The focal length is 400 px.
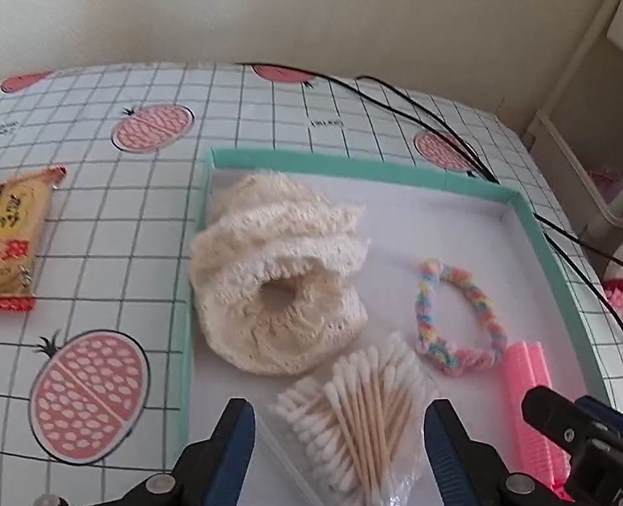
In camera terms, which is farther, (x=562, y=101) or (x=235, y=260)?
(x=562, y=101)

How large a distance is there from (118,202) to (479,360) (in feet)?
0.790

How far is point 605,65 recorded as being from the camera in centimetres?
39.1

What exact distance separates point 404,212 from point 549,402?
0.539 feet

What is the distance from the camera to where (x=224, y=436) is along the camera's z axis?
3.61 inches

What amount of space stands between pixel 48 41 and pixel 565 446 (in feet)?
2.003

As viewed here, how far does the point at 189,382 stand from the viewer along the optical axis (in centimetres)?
15.7

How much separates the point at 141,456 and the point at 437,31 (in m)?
0.508

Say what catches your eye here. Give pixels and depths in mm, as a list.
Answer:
- rainbow scrunchie (459,322): 223 mm
- shallow tray (468,224): 283 mm
- snack packet (9,245): 175 mm
- cream knitted hat (274,271): 177 mm
- checked tablecloth (132,225): 230 mm

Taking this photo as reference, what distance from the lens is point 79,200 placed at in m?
0.236

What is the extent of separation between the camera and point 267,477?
0.152 m

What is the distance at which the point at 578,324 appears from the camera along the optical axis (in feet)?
0.694

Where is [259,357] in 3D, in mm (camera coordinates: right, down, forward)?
(-24, 47, 177)

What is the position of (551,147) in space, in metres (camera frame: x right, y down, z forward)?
(0.318, -0.155, 0.455)

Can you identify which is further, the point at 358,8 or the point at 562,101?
the point at 562,101

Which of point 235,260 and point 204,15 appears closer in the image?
point 235,260

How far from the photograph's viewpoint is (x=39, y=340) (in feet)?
0.565

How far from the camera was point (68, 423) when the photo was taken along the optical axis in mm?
150
